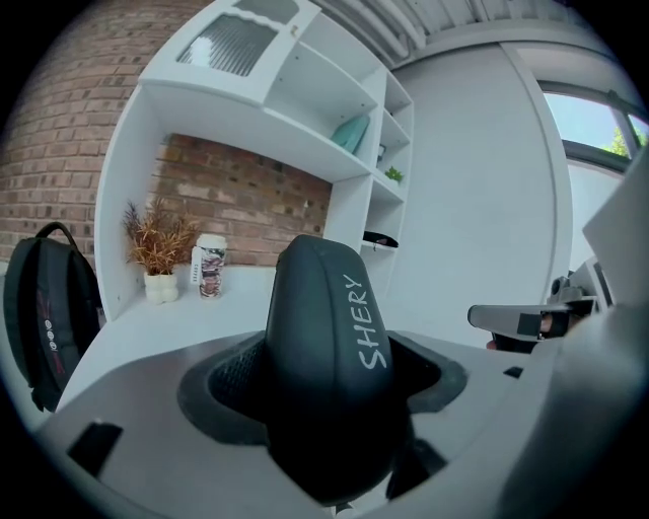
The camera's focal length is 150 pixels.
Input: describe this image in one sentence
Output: A fisheye wrist-camera view of a black gripper part marked SHERY in front of a white desk and shelf unit, with a potted plant, a patterned cup-like container and a black backpack against a brick wall.
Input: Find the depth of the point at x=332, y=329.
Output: Approx. 7.4 centimetres.
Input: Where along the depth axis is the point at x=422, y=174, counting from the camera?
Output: Approx. 62.2 centimetres.
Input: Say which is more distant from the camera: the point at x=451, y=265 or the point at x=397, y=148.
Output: The point at x=397, y=148.
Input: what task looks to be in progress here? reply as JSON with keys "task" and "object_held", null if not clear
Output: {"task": null, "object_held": null}
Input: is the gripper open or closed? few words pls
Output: Can't tell from this view
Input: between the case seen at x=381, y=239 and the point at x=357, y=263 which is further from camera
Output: The case seen at x=381, y=239.
